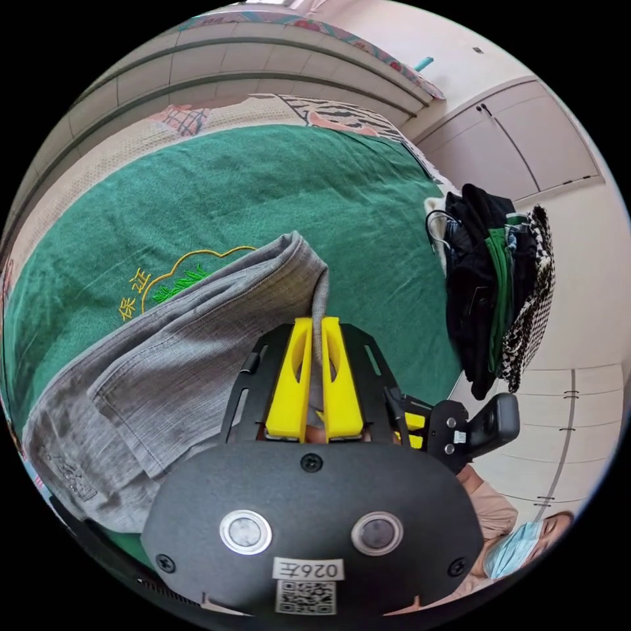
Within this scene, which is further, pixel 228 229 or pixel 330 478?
pixel 228 229

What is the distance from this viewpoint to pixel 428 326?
38.9 centimetres

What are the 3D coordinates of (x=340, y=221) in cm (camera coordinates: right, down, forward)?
(4.3, -17.7, 30.3)

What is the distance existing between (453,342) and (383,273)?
316 mm

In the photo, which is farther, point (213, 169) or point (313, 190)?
point (313, 190)

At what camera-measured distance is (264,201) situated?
9.81 inches

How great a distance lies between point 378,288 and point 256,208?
0.25m

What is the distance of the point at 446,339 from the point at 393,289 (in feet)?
0.79

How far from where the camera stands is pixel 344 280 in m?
0.29

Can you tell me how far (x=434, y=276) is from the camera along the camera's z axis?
0.42 m

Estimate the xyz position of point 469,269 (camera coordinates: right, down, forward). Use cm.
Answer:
(35.3, -11.8, 33.1)

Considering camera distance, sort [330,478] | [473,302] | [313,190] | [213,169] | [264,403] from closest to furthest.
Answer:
[330,478] < [264,403] < [213,169] < [313,190] < [473,302]

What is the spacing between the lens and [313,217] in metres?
0.28

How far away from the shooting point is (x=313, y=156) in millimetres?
280

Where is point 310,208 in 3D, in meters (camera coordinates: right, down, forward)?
(-0.010, -0.190, 0.281)

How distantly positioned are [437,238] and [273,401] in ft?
1.87

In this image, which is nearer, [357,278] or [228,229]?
[228,229]

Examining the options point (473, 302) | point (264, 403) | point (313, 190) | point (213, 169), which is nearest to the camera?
point (264, 403)

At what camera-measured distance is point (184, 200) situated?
0.19m

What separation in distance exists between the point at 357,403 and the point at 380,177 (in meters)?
0.52

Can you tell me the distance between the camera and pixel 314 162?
0.28 metres

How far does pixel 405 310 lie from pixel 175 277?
399 mm

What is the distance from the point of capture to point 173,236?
7.48 inches
